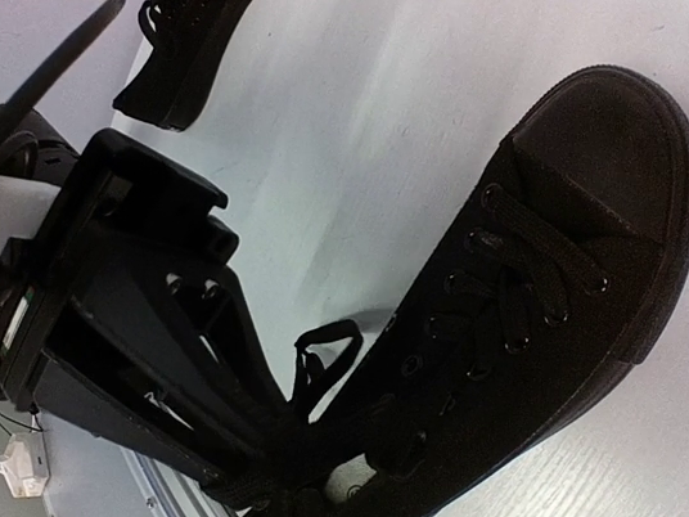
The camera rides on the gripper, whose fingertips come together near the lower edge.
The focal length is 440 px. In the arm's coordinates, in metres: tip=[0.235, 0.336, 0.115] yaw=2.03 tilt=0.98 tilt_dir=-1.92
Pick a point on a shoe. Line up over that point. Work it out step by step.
Shoe: pixel (188, 19)
Where the gripper would land: (452, 449)
Error right in the image ≈ -0.200 m
Error up in the image ≈ 0.321 m
Image right, in the arm's axes = (cos(yaw), sin(yaw)) = (cos(2.03), sin(2.03)) = (-0.443, 0.896)
Image up, in the arm's axes = (-sin(yaw), cos(yaw)) = (-0.896, -0.443)
Move = error right × image right + error up × image up = -0.200 × (-0.443, 0.896) + 0.321 × (-0.896, -0.443) = (-0.199, -0.321) m
Target = tip + move = (0.235, 0.336) + (-0.199, -0.321) = (0.036, 0.015) m
Length of the move = √((-0.199)² + (-0.321)²) = 0.378 m
Lined up already (within 0.02 m)? 0.378 ≥ 0.02, so no
